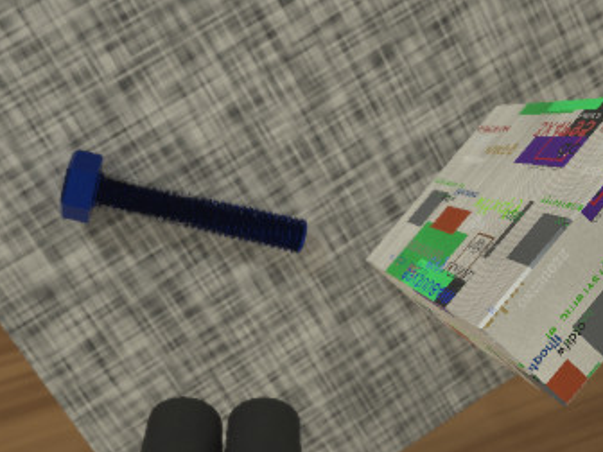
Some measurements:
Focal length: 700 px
closer to viewer the bolt at (173, 205) vs the box at (562, 228) ... The box.
depth of pixel (187, 101) ... 22.7 cm.
the bolt at (173, 205) distance from the box at (562, 228) ... 11.5 cm.
pixel (480, 38) depth (from camera) ... 24.4 cm.
